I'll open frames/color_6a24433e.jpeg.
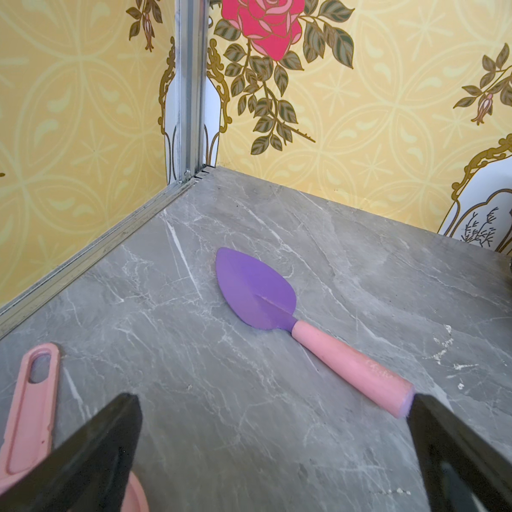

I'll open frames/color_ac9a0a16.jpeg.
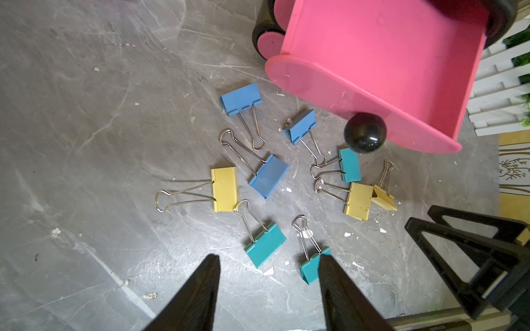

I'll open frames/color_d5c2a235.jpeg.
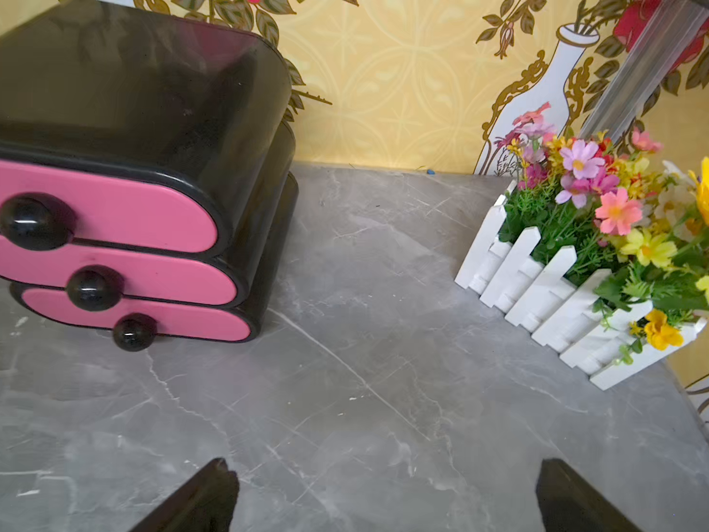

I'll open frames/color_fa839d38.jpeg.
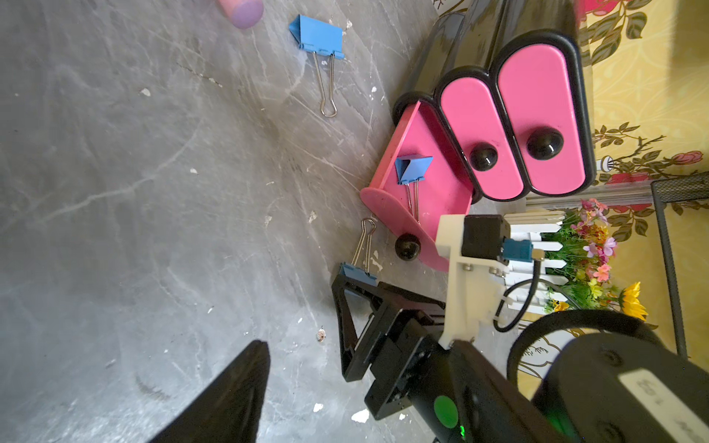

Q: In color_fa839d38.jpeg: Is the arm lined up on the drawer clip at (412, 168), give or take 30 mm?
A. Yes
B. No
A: B. No
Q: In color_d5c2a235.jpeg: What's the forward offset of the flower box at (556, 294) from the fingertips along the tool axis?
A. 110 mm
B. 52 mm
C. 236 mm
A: C. 236 mm
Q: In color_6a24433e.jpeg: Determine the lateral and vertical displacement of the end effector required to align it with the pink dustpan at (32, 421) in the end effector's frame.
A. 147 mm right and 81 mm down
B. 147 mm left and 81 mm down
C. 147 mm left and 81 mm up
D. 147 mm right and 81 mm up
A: B. 147 mm left and 81 mm down
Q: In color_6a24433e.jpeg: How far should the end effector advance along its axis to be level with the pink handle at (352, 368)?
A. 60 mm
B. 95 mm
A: B. 95 mm
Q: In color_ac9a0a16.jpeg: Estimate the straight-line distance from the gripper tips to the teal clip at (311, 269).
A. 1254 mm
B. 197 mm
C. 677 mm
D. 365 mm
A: B. 197 mm
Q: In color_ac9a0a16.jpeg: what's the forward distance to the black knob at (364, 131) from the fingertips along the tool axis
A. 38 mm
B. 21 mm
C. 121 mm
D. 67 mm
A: D. 67 mm
